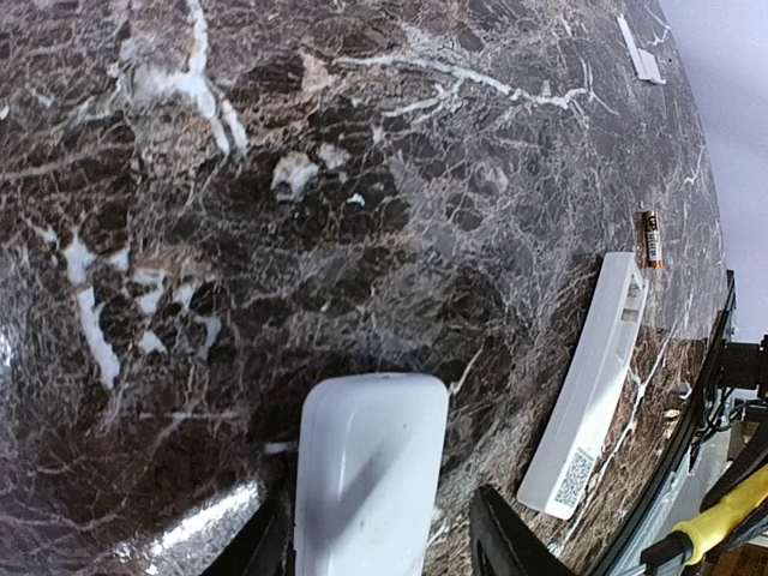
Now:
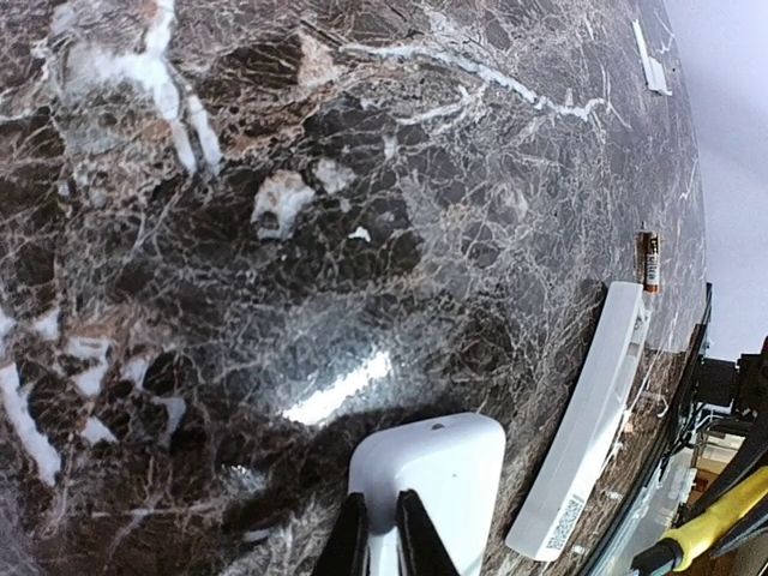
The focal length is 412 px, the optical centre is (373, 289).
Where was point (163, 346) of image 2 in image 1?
[206, 277]
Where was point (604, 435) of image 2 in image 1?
[607, 395]
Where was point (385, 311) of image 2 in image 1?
[381, 260]
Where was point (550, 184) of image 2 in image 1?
[530, 163]
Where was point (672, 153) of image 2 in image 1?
[672, 138]
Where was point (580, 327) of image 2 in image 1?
[575, 293]
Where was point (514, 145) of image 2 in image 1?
[490, 130]
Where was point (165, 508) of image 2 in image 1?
[200, 413]
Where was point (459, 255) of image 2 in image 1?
[443, 219]
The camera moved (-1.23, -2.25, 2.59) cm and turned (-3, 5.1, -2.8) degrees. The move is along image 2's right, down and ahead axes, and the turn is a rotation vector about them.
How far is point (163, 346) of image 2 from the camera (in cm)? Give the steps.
In image 1: (206, 277)
Lens distortion: too large to triangulate
Depth ≈ 7.5 cm
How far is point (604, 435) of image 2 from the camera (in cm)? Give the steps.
In image 1: (607, 395)
Lens distortion: too large to triangulate
Depth ≈ 17.1 cm
